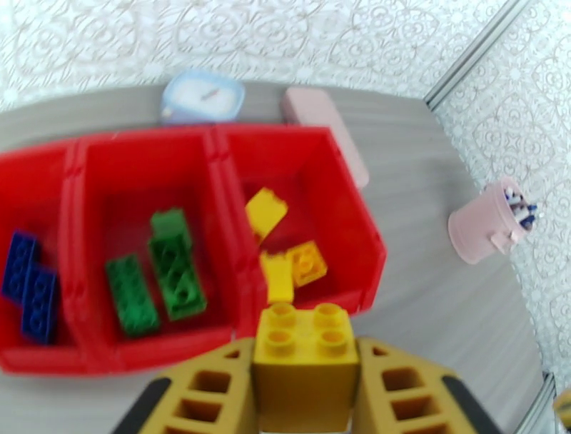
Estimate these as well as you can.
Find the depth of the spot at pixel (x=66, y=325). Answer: It's 176 millimeters away.
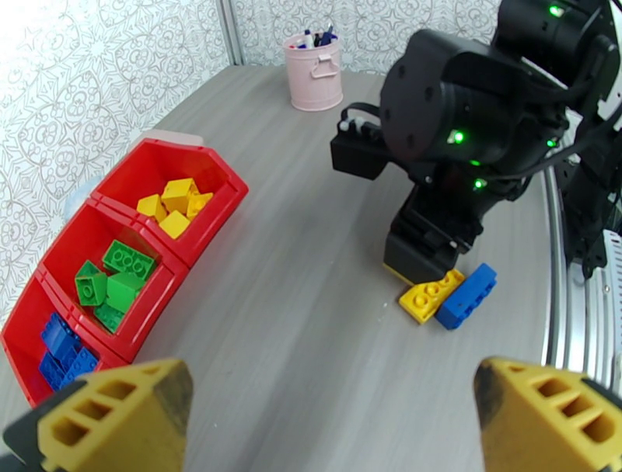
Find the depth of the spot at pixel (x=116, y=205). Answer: It's 309 millimeters away.
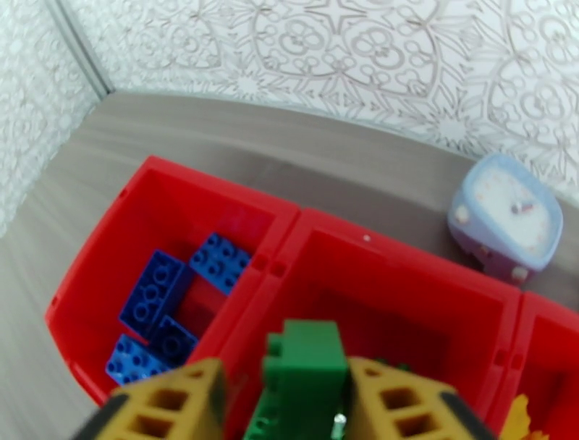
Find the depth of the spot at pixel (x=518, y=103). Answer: It's 188 millimeters away.
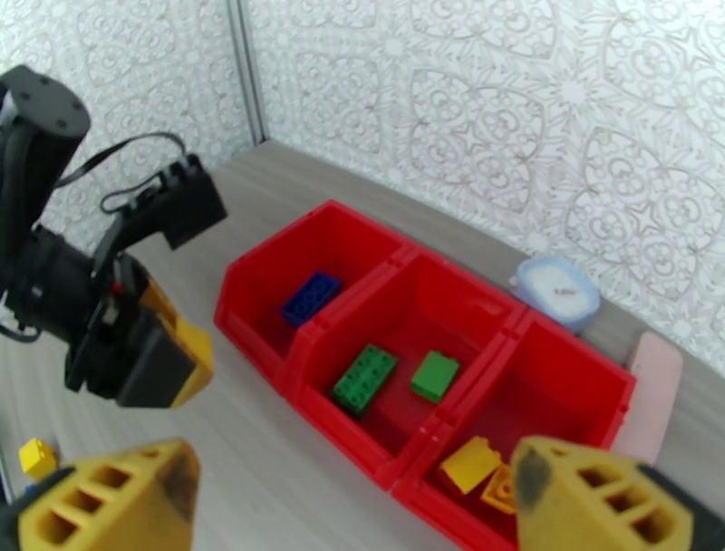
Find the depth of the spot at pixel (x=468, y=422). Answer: It's 264 millimeters away.
